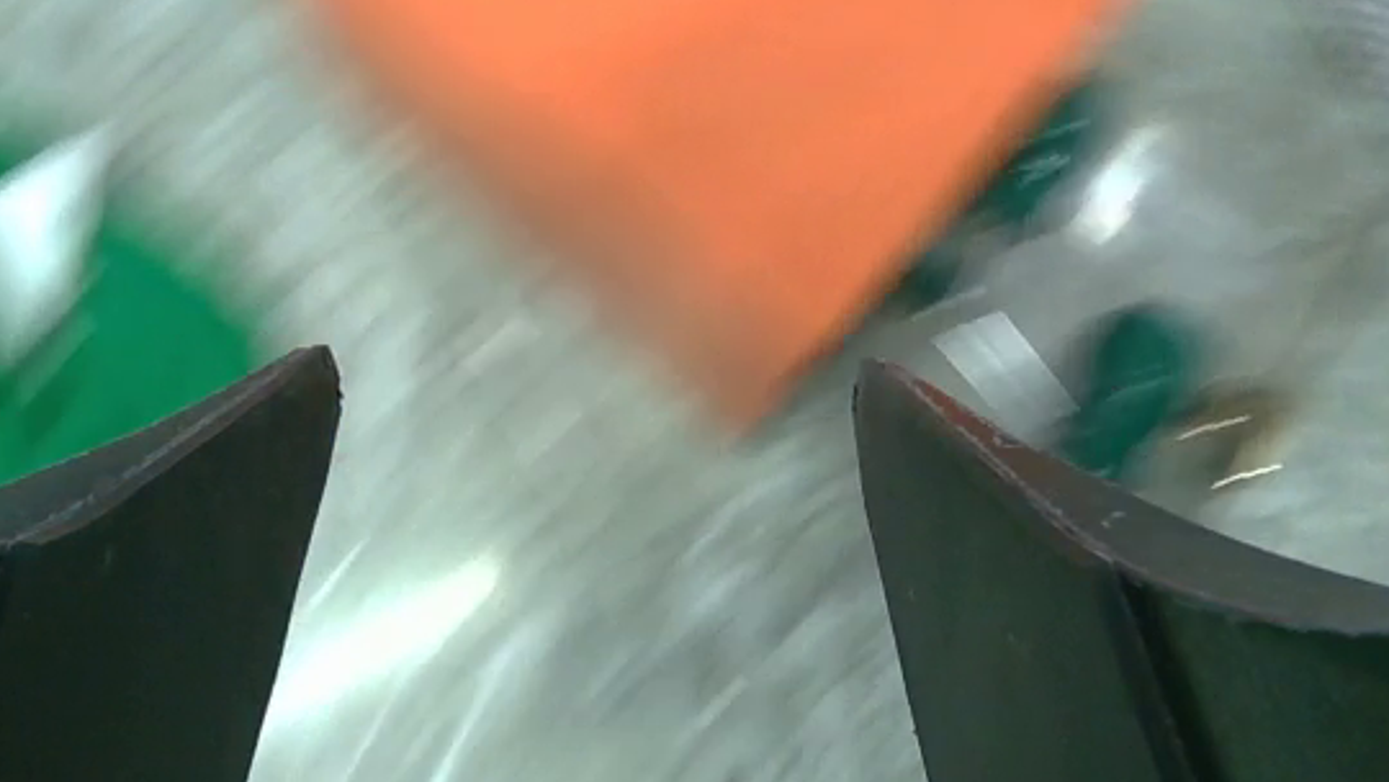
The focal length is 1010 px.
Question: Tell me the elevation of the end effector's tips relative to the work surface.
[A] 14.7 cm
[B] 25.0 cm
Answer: [B] 25.0 cm

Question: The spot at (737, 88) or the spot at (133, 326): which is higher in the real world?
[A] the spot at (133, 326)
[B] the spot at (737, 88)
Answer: [B] the spot at (737, 88)

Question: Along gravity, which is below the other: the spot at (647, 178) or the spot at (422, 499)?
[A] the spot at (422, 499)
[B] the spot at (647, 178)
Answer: [A] the spot at (422, 499)

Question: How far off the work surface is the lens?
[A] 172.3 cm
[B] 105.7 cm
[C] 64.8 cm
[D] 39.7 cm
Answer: [D] 39.7 cm

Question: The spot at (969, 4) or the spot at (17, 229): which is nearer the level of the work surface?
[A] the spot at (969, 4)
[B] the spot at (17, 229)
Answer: [B] the spot at (17, 229)

